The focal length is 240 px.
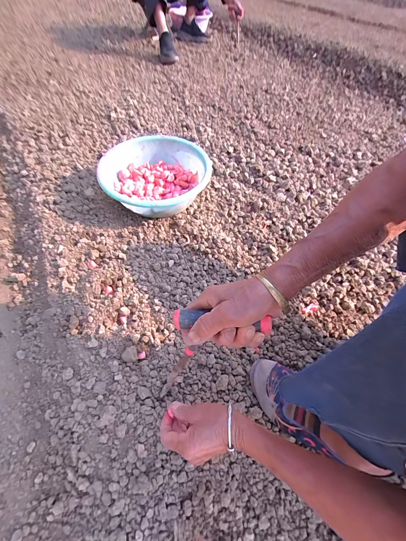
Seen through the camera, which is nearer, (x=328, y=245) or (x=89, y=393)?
(x=328, y=245)

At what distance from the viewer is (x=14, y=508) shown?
1.277 feet

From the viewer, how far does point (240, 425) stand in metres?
0.318

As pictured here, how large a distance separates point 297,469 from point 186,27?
2.994 metres

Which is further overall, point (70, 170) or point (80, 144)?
point (80, 144)

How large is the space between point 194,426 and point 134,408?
5.85 inches

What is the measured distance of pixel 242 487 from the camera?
0.382 metres

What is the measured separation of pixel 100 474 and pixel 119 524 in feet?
0.226

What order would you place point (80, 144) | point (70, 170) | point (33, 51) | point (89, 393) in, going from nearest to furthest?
1. point (89, 393)
2. point (70, 170)
3. point (80, 144)
4. point (33, 51)

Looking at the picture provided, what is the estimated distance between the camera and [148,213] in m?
0.685

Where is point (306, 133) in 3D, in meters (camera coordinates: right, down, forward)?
(0.478, -0.633, 1.120)

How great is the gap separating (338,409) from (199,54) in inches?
96.24

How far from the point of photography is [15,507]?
390 millimetres

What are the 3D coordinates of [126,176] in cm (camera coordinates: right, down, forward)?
(-24.4, -30.2, 77.7)

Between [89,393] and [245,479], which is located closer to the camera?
[245,479]

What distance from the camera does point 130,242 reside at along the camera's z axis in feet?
2.166

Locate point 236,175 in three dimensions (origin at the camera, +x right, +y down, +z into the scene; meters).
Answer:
(0.122, -0.346, 0.881)

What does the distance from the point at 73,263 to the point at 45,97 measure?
1224mm

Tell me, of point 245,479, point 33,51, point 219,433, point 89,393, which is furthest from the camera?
point 33,51

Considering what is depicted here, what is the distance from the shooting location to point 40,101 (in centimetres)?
122.0

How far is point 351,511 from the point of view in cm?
22.6

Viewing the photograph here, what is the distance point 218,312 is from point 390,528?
0.232m

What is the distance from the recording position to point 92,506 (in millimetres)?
368
